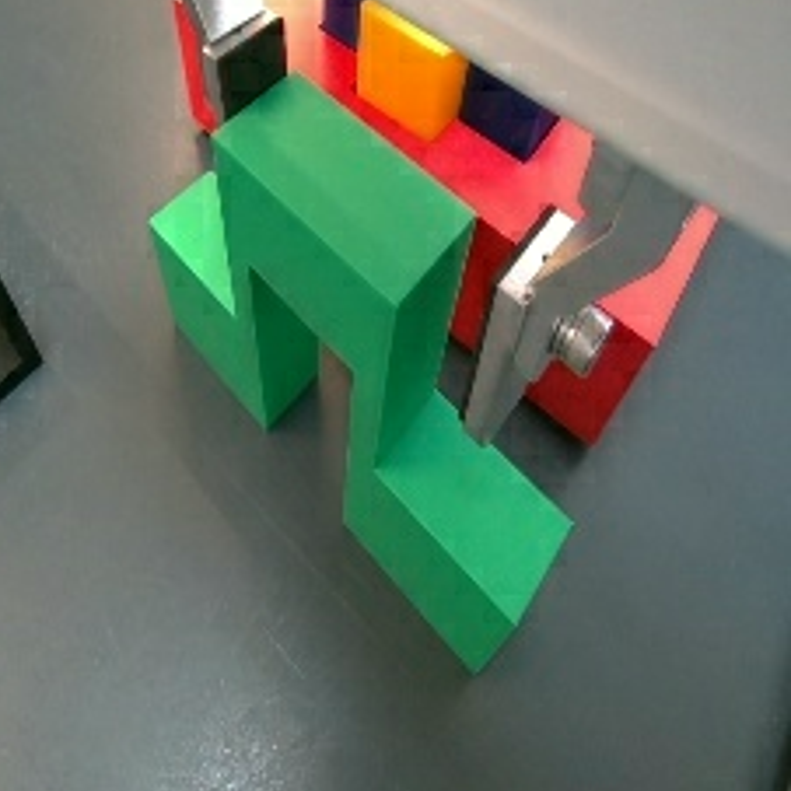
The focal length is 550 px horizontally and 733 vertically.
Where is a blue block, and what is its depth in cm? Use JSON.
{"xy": [505, 117], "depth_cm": 20.1}
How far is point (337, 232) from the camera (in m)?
0.124
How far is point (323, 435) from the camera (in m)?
0.217
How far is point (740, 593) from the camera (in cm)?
19.5
